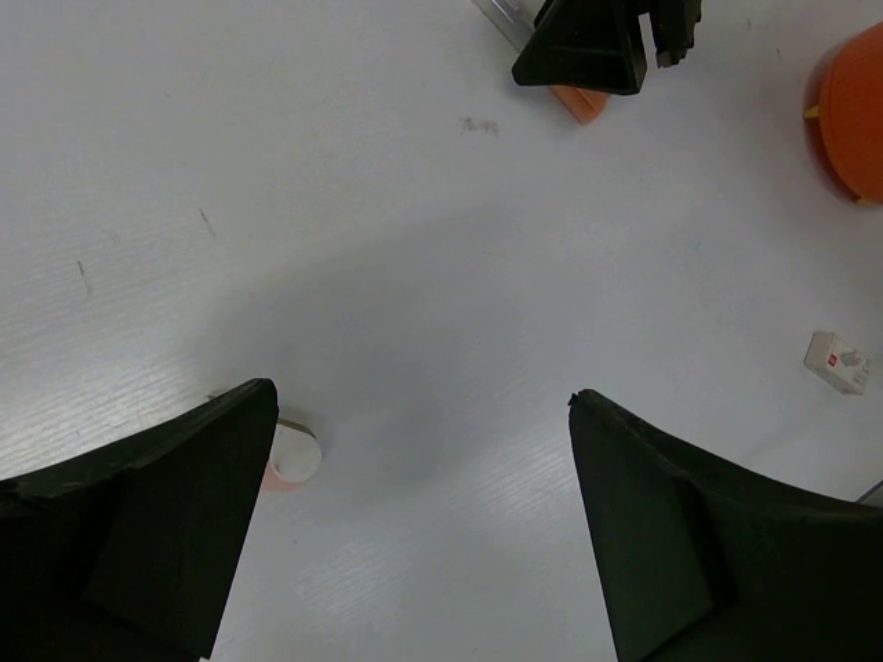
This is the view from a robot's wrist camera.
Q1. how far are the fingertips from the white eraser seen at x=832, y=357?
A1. 419 millimeters.

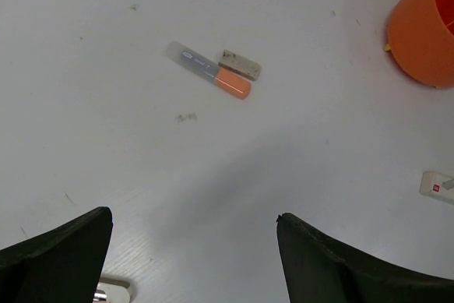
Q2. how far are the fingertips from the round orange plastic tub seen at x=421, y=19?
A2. 391 millimeters.

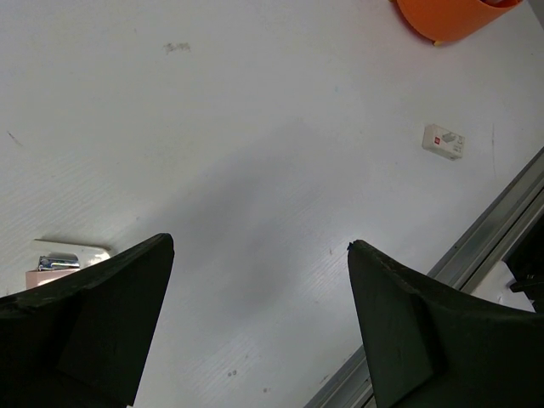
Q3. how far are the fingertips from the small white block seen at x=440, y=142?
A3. 375 millimeters.

